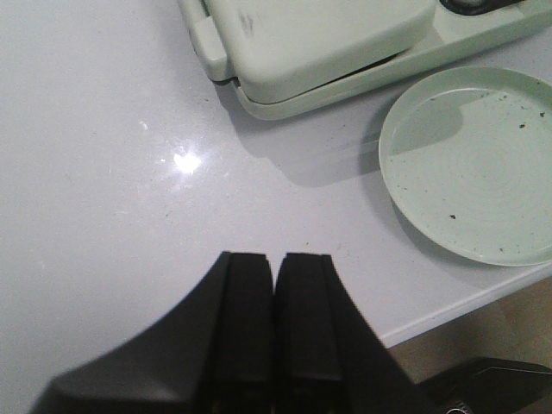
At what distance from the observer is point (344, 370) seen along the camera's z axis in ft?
0.23

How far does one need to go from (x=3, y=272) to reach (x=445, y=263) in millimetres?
372

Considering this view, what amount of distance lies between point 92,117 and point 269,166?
0.617 ft

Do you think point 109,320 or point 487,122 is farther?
point 487,122

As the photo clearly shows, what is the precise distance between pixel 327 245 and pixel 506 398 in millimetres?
784

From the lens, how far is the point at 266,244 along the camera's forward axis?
14.26 inches

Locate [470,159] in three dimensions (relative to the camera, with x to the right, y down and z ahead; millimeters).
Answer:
(170, -25, 374)

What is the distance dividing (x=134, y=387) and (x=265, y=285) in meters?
0.04

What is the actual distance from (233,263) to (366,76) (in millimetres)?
286

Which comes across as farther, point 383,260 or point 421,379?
point 421,379

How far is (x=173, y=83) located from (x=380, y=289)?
0.28m

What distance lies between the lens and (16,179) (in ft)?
1.32

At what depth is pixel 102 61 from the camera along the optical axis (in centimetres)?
45.6

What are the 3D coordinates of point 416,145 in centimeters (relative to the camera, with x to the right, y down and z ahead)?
(12.6, -3.8, 38.3)

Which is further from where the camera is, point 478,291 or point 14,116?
point 14,116

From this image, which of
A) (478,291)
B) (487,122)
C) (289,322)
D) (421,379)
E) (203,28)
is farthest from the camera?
(421,379)

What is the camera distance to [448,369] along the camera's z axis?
1.03 meters

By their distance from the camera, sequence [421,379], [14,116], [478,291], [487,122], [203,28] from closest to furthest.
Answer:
[478,291], [203,28], [487,122], [14,116], [421,379]

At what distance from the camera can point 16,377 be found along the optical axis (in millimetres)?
333

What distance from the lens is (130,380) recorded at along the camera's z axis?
6.3 centimetres

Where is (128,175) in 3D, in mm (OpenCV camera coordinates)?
(-139, -12, 397)

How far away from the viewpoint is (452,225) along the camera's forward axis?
351 millimetres

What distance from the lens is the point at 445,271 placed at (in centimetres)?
34.1
